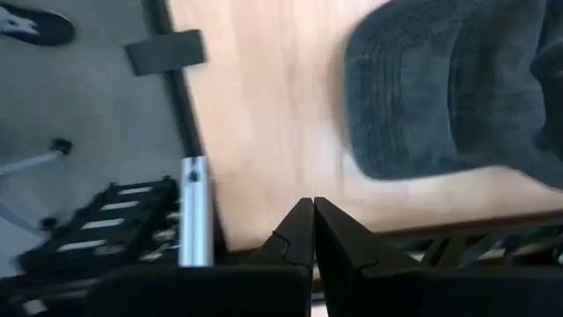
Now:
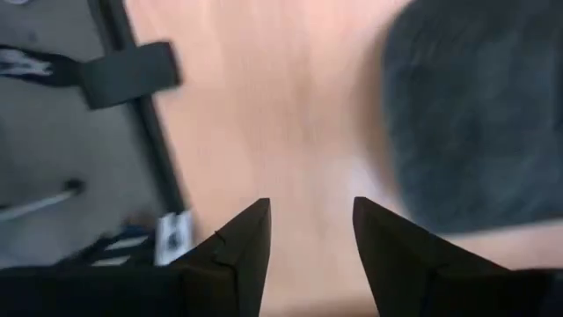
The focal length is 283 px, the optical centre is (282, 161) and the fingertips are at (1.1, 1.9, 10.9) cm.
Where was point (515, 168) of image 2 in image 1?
[423, 132]
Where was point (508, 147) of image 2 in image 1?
[418, 118]
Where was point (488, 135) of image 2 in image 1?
[406, 110]
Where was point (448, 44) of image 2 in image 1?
[387, 47]
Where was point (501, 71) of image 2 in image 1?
[416, 68]
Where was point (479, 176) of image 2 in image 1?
[401, 136]
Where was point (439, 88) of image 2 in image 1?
[378, 76]
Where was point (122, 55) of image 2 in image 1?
[162, 38]
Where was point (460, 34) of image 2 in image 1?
[395, 40]
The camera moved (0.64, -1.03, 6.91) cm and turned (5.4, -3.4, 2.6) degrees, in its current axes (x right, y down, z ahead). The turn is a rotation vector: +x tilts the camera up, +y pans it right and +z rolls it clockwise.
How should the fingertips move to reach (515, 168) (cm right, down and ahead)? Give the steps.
Same point in image 1: (423, 132)
Lens distortion: small
Corrected for the turn = (423, 132) rotated by (-5.4, 3.4, -2.6) degrees = (443, 151)
Parallax in x = 443 - 515 = -72 px
Pixels from centre = 443 - 282 = 161 px
Depth = (focal length * move right - pixels from centre * move ahead) / parallax = (283 * 0.64 - 161 * 6.91) / (-72) = (181.12 - 1112.51) / (-72) = -931.39 / (-72) = 12.9 cm
Right of the camera: about 10.8 cm
Down from the camera: about 0.3 cm
From the fingertips = (right, down, depth) - fingertips = (10.8, 0.3, 12.9) - (1.1, 1.9, 10.9) = (9.7, -1.6, 2.0) cm
Between the fingers? no
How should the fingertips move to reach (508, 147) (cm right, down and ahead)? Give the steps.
Same point in image 1: (418, 118)
Lens distortion: small
Corrected for the turn = (418, 118) rotated by (-5.4, 3.4, -2.6) degrees = (436, 137)
Parallax in x = 436 - 508 = -72 px
Pixels from centre = 436 - 282 = 154 px
Depth = (focal length * move right - pixels from centre * move ahead) / parallax = (283 * 0.64 - 154 * 6.91) / (-72) = (181.12 - 1064.14) / (-72) = -883.02 / (-72) = 12.3 cm
Right of the camera: about 10.0 cm
Down from the camera: about -0.6 cm
From the fingertips = (right, down, depth) - fingertips = (10.0, -0.6, 12.3) - (1.1, 1.9, 10.9) = (8.9, -2.5, 1.4) cm
Between the fingers? no
